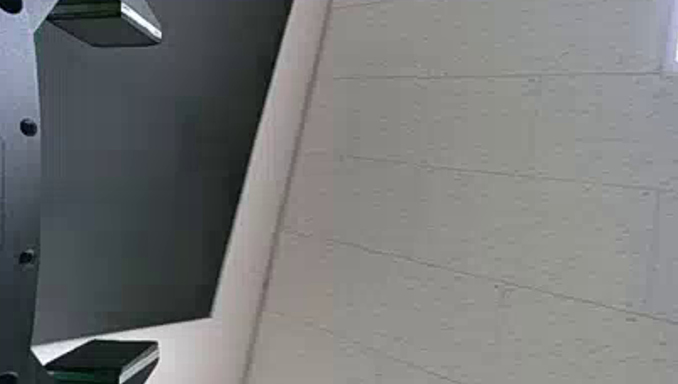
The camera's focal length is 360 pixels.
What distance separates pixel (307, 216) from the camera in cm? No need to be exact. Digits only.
131
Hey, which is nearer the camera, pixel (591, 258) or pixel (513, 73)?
pixel (591, 258)
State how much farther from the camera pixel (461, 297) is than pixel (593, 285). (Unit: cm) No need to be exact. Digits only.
14
